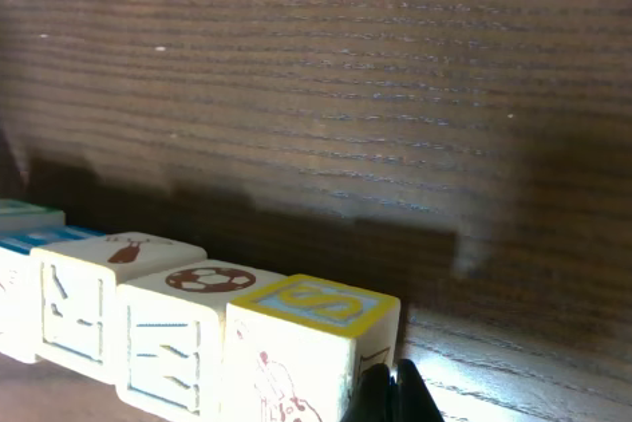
<question>How much does the wrist need to advance for the fingertips to be even with the soccer-ball block near (174, 300)?</question>
<answer>0.5 cm</answer>
<question>Find the left/right offset of the soccer-ball block near (174, 300) relative to the tips of the gripper.
1. 4.3 cm left 2. 4.3 cm right</question>
<answer>1</answer>
<question>wrist cam says up or down from the tool axis for the soccer-ball block near (174, 300)?
1. down 2. up</question>
<answer>2</answer>
<question>What would it take, sideways and vertically, for the arm to point at the cube near (311, 327)?
1. 1.3 cm left; 2.2 cm up 2. 1.3 cm left; 2.2 cm down</question>
<answer>1</answer>
